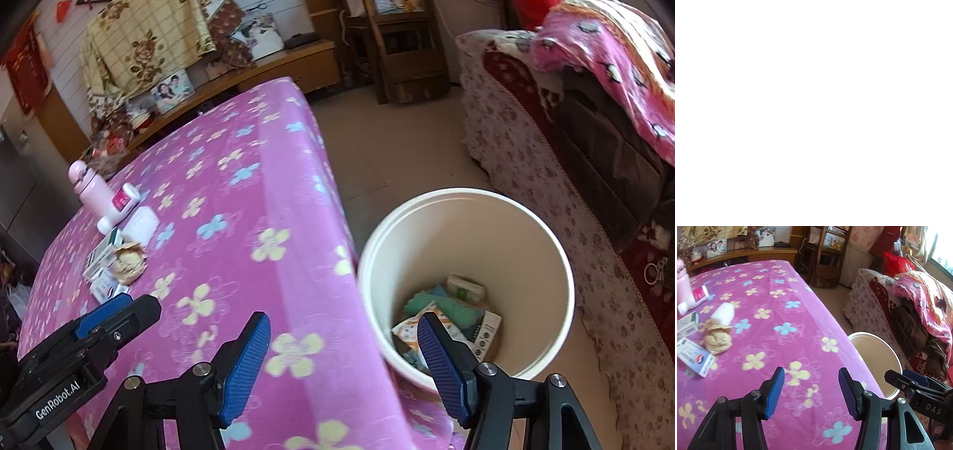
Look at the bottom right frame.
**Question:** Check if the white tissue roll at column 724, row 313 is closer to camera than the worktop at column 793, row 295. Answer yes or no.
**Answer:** Yes

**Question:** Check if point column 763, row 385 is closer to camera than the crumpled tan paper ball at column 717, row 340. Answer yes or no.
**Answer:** Yes

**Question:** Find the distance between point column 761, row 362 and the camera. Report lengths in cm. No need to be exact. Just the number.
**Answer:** 18

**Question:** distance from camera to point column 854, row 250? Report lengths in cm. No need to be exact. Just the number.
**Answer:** 117

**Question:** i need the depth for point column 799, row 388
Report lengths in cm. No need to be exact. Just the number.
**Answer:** 17

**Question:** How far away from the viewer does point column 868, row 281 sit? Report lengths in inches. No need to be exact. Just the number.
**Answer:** 27

